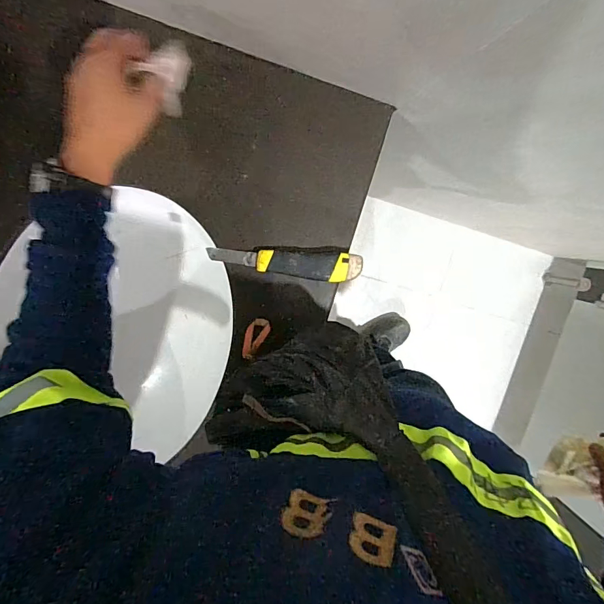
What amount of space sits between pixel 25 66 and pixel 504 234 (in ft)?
4.374

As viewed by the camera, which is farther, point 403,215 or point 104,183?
point 403,215

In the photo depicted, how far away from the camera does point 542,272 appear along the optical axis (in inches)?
62.18

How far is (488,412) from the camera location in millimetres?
1637

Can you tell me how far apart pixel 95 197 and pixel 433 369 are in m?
1.406

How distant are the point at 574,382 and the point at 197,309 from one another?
125.8 cm

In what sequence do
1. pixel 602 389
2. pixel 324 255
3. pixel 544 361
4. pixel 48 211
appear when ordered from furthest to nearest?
1. pixel 544 361
2. pixel 602 389
3. pixel 324 255
4. pixel 48 211

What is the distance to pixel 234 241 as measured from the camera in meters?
0.549

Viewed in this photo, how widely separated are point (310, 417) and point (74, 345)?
0.236 m

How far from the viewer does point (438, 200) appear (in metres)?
1.362

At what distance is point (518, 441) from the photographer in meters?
1.506

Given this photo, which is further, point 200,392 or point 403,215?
point 403,215

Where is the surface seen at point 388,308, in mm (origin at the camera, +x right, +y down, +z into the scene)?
(309, 16, 1461)

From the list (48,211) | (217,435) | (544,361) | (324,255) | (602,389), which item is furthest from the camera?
(544,361)

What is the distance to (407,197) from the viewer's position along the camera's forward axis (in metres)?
1.393

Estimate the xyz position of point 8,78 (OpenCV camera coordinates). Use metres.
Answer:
(-0.417, -0.317, 0.516)

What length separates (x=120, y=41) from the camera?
35.8 centimetres

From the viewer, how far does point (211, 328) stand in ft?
2.338

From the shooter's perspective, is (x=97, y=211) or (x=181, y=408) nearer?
(x=97, y=211)

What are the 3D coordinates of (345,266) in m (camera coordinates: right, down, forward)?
(0.058, -0.051, 0.544)

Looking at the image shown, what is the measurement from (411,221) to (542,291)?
1.992 ft

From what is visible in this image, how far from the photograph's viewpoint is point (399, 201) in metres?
1.407

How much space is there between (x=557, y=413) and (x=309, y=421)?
133.6cm
